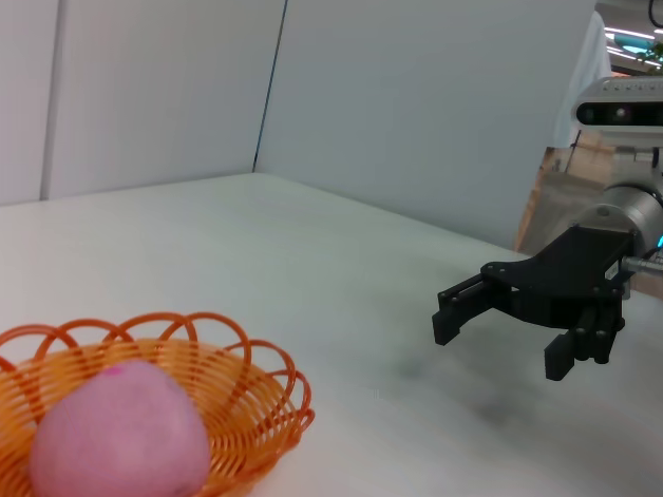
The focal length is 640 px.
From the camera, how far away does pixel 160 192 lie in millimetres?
724

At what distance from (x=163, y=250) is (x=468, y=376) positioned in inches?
10.91

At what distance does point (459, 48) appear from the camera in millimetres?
827

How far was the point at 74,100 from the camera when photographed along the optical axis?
0.584m

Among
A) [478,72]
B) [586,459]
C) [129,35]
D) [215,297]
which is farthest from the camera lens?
[478,72]

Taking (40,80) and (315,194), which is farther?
(315,194)

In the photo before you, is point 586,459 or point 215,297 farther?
point 215,297

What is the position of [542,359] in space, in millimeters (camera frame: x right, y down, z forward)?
(168, 89, 519)

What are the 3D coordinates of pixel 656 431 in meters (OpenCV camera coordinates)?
(0.221, 0.125, 0.444)

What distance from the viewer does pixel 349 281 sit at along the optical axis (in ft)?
1.934

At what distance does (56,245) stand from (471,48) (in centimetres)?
56.1

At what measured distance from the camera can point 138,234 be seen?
582 mm

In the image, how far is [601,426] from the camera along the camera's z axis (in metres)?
0.433

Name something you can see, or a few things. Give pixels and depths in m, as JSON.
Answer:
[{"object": "pale wall panel", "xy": [417, 90], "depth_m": 0.856}]

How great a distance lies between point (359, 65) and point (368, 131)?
0.088 m

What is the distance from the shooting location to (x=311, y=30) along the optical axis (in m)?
0.881

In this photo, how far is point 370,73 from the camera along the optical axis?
0.871 meters

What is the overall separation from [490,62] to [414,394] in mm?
541
